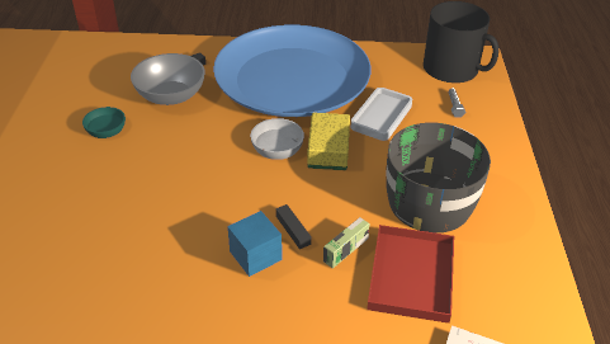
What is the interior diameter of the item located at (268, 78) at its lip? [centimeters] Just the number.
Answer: 25
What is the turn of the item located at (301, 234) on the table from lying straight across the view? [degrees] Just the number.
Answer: 61
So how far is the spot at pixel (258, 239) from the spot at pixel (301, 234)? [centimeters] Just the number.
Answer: 7
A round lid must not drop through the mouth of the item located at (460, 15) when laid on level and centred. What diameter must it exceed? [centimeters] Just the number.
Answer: 9
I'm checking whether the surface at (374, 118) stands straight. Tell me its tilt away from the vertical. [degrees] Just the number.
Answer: 90
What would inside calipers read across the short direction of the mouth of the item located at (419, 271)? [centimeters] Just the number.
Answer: 9
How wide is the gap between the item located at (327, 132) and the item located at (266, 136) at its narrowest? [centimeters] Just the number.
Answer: 1
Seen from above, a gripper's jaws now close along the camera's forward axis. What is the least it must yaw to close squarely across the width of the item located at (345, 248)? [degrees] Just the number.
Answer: 46
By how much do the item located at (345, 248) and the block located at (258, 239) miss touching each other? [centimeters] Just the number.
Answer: 5
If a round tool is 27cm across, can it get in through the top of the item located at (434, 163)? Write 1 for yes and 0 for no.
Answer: 0
